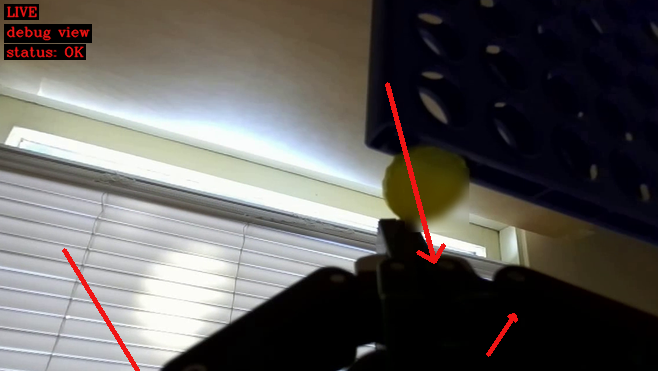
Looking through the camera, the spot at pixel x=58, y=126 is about 616 millimeters away.
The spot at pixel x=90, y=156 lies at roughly 618 millimeters from the camera.
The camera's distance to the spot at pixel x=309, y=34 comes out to 421 millimeters.
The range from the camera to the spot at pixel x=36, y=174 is 538 millimeters.
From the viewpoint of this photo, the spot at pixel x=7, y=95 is 600 millimeters away.
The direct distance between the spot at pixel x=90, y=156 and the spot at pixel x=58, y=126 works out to 62 millimeters.
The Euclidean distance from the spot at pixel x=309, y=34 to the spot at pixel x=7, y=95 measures 471 millimeters.
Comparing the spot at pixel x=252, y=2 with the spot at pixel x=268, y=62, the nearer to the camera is the spot at pixel x=252, y=2.
